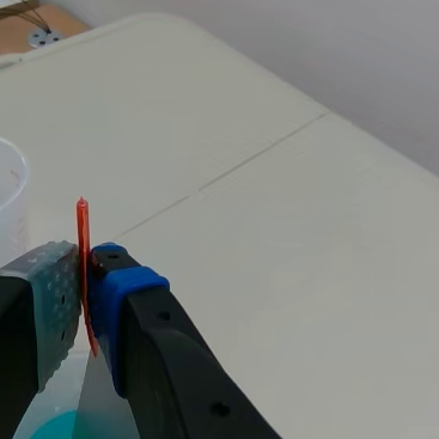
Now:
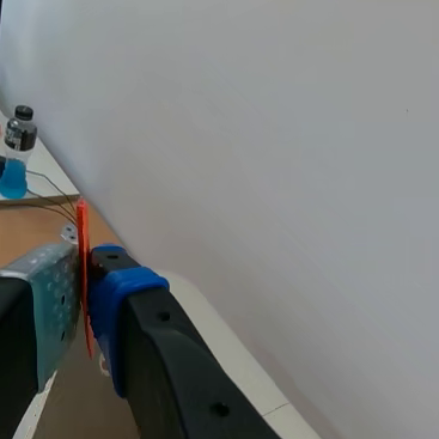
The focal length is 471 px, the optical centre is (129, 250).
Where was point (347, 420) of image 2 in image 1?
[396, 130]
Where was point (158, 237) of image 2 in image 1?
[136, 7]
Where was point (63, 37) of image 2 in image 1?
out of view
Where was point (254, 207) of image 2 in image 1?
out of view
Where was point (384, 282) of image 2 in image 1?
out of view
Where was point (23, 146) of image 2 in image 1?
out of view
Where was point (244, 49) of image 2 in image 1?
out of view
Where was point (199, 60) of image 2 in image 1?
out of view
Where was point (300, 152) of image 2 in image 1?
out of view
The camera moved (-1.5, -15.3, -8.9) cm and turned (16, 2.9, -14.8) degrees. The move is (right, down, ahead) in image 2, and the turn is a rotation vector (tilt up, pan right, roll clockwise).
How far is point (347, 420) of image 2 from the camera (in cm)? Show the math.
Match in image 1: (396, 130)
Lens distortion: too large to triangulate
Estimated depth ≈ 69.8 cm
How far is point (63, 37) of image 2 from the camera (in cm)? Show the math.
Match in image 1: out of view, so can't triangulate
Estimated depth ≈ 123.2 cm
